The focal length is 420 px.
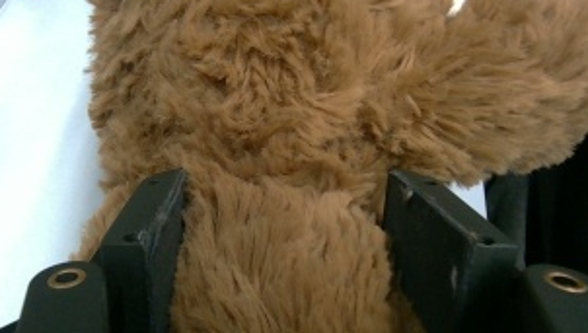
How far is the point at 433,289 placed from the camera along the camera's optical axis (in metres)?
0.083

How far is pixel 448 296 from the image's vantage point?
0.253 ft

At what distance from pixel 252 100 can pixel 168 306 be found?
0.188ft

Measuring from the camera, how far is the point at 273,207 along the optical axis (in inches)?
3.93

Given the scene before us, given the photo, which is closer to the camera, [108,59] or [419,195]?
[419,195]

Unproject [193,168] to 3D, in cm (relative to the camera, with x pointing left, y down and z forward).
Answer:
(2.7, 0.1, 10.9)

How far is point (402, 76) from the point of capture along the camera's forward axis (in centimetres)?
11.2

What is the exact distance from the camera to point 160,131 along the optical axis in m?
0.120

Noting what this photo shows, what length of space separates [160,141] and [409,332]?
3.18 inches

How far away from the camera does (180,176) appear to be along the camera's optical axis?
0.328 ft

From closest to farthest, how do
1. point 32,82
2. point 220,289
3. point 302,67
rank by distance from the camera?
point 220,289, point 302,67, point 32,82

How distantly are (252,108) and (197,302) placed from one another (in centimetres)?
5.2

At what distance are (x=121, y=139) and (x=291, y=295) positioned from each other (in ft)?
0.237

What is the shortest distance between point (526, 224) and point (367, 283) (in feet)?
0.899

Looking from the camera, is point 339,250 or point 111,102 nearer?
point 339,250

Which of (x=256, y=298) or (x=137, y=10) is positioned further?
(x=137, y=10)

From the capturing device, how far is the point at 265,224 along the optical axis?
0.097m

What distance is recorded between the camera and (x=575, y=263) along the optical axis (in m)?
0.286

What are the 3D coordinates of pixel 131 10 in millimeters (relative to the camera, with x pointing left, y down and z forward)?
(53, -51, 134)

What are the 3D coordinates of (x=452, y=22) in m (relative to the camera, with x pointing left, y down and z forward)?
(-0.042, -0.038, 0.118)

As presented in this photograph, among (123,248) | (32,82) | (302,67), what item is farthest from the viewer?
(32,82)

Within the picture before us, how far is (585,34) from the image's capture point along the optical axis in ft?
0.360

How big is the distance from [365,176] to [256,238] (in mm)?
32
